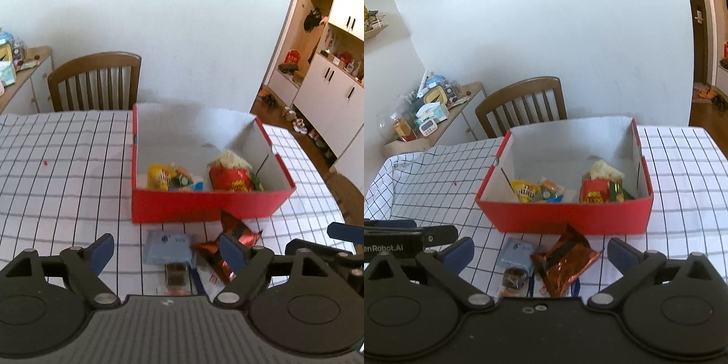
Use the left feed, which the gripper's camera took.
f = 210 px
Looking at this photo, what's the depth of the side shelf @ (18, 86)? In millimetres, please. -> Close to 536 millimetres.
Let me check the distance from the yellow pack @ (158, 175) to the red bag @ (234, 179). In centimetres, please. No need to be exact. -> Best guess: 14 centimetres.
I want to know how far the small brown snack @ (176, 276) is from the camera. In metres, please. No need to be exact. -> Somewhere near 0.29 metres.
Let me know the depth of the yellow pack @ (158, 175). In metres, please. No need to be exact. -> It's about 0.36 metres away.
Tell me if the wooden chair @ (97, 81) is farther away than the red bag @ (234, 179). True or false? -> true
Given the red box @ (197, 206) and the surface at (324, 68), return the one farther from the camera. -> That's the surface at (324, 68).
